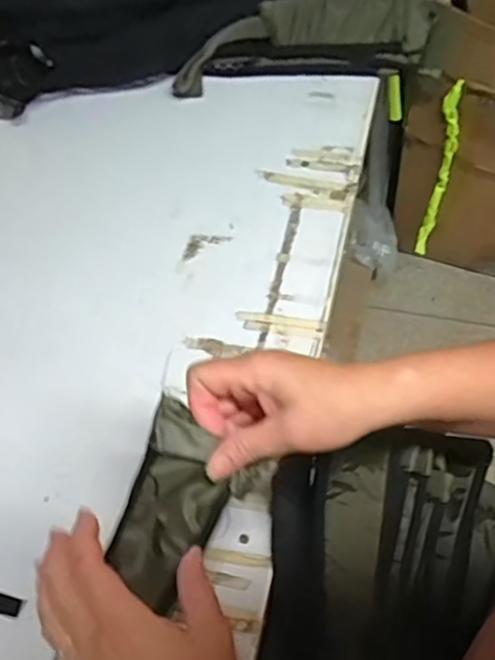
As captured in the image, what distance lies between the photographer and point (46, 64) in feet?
2.43

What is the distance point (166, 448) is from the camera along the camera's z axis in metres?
0.38

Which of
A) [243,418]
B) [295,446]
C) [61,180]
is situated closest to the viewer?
[295,446]

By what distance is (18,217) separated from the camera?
2.260 feet

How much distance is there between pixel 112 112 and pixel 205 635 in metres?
0.58

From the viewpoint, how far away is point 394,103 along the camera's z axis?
3.722ft

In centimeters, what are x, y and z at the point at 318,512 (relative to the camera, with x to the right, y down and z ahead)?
(6.2, 16.1, 51.3)

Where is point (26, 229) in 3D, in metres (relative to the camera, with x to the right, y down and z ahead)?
(-0.209, -0.086, 0.677)

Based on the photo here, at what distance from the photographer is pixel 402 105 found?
115.0cm

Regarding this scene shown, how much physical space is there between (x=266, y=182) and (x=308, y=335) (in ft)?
0.60

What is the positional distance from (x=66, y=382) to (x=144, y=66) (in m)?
0.36

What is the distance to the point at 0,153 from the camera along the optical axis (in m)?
0.74

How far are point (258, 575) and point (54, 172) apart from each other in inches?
18.31

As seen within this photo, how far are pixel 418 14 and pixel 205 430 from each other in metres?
0.54

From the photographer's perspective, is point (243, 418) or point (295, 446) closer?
point (295, 446)

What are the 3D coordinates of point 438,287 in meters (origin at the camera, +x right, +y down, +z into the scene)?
(0.456, -0.087, 1.451)

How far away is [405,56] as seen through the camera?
0.73 metres

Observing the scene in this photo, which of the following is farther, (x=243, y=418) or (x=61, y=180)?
(x=61, y=180)

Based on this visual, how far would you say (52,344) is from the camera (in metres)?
0.61

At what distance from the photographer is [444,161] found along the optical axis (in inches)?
46.98

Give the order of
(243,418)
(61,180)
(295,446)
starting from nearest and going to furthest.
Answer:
(295,446) → (243,418) → (61,180)

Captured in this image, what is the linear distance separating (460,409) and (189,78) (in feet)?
1.67
